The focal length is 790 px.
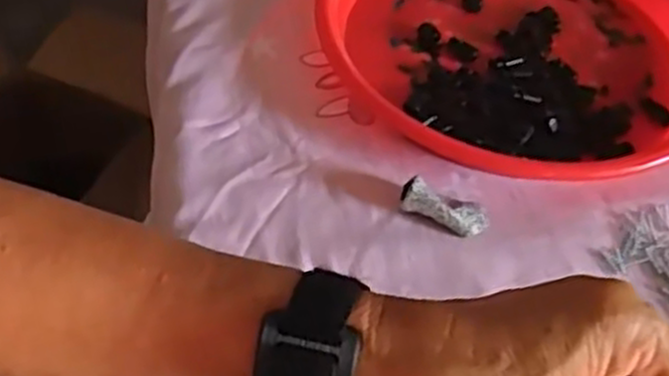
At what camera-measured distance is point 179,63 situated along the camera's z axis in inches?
19.57

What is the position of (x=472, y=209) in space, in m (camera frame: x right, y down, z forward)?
(0.073, 0.011, 0.431)

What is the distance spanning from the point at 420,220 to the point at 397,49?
135 mm

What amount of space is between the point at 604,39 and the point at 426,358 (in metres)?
0.34

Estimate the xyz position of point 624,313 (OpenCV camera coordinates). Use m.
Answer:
(0.095, 0.041, 0.269)

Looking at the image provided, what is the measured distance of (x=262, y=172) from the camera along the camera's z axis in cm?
45.4

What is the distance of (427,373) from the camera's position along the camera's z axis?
0.872 ft

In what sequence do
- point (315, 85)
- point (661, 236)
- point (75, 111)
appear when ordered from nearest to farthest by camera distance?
1. point (661, 236)
2. point (315, 85)
3. point (75, 111)

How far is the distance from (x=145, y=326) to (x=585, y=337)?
0.498ft

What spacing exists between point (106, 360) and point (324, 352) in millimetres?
89

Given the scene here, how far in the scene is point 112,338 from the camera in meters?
0.29

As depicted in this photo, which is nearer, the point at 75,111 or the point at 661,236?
the point at 661,236

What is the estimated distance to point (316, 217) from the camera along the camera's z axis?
43.7 cm

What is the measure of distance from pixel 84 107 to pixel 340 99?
1.574ft

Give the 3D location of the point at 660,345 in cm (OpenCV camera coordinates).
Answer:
(10.7, 5.2, 27.3)

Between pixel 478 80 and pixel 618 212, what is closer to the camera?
pixel 618 212

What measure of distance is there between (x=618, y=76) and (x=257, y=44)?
23.2cm

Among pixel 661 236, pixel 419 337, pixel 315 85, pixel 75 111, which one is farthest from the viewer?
pixel 75 111

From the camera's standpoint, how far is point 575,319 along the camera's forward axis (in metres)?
0.27

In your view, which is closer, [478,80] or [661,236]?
[661,236]

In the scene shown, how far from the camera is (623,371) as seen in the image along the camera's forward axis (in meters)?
0.27

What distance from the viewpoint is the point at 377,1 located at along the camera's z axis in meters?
0.55

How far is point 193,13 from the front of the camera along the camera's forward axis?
1.727ft
